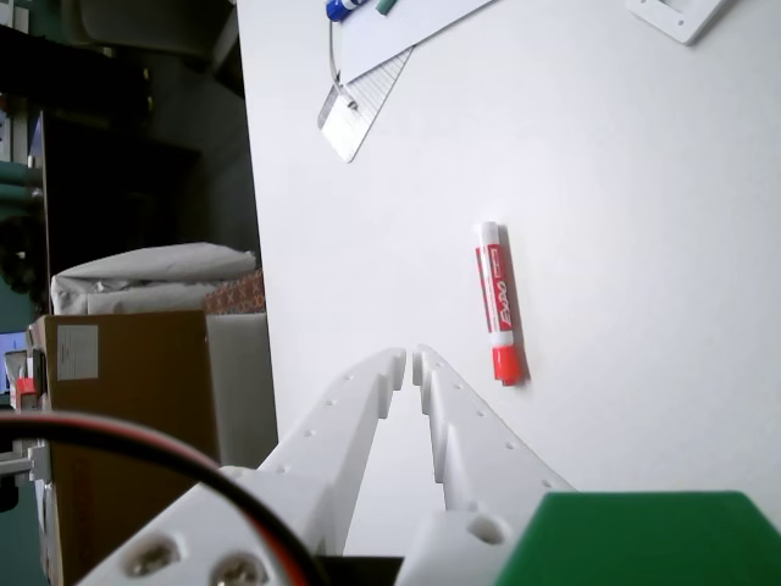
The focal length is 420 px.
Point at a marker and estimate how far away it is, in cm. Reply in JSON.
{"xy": [492, 269], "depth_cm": 30.4}
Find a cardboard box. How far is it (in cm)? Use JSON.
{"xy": [137, 369], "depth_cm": 71.1}
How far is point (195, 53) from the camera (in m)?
0.99
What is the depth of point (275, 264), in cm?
55.5
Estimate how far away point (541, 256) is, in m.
0.29
